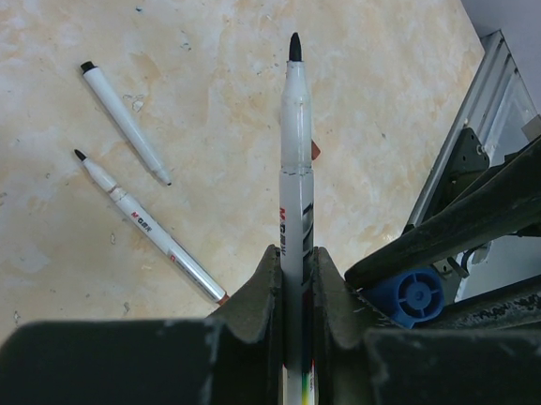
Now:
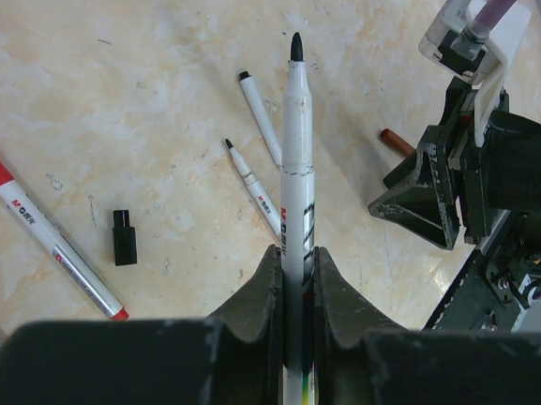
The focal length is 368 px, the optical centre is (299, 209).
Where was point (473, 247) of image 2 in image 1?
[407, 222]
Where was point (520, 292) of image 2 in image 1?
[458, 260]
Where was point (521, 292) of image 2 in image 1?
[460, 260]
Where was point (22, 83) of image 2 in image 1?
out of view
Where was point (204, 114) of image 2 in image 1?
[40, 122]
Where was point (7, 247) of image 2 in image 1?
out of view
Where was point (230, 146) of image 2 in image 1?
[82, 158]
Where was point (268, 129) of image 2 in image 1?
[133, 130]
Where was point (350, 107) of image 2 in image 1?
[239, 90]
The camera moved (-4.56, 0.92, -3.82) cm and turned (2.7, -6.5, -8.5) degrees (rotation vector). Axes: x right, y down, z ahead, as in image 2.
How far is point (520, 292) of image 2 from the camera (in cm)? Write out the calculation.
Match in image 1: (458, 260)
Lens distortion: small
Without the rotation = (458, 260) rotated by (-2.7, 6.5, 8.5) degrees = (500, 309)
Disparity in x = 500 - 520 = -20 px
Pixels from centre = 500 - 299 = 201 px
Depth = (focal length * move right - pixels from centre * move ahead) / disparity = (368 * (-4.56) - 201 * (-3.82)) / (-20) = (-1678.08 - (-767.82)) / (-20) = -910.26 / (-20) = 45.5 cm
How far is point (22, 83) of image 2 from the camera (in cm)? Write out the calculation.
Match in image 1: out of view, so can't triangulate
Estimated depth ≈ 20.1 cm
